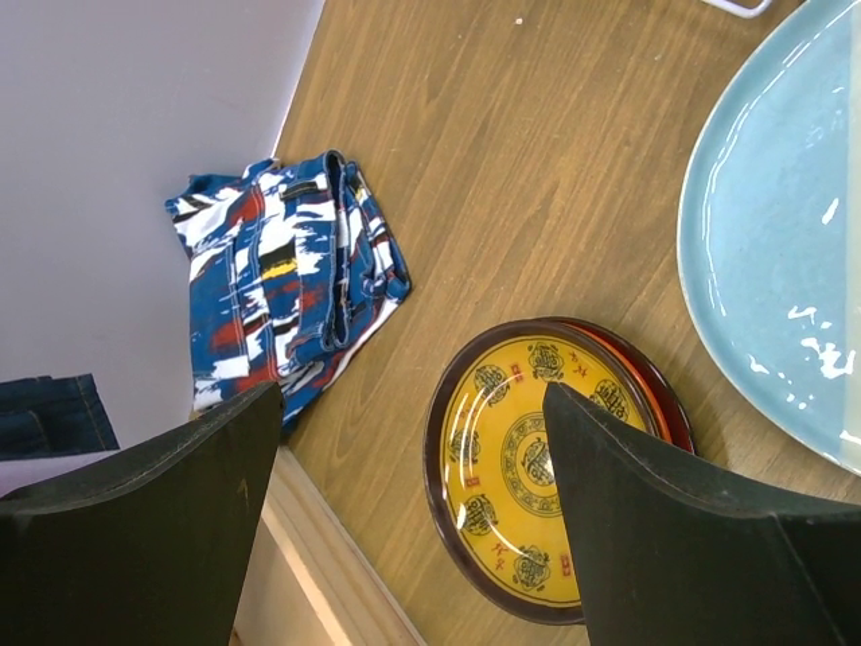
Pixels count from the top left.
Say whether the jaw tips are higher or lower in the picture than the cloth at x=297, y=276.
lower
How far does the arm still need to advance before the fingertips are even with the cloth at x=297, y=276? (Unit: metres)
about 0.253 metres
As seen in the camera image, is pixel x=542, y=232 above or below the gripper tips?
above
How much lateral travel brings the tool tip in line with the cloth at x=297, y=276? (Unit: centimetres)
11.3 centimetres left
